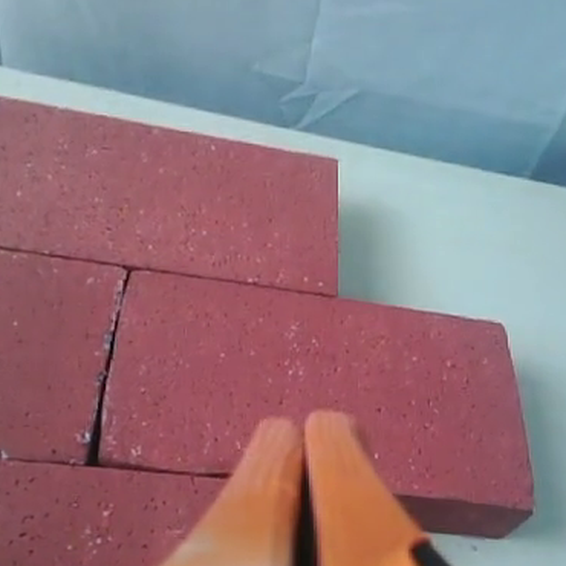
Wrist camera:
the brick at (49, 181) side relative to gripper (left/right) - Left.
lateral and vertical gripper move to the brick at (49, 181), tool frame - 6.0 inches left, 1.4 inches down.
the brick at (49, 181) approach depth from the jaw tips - 13.7 inches.
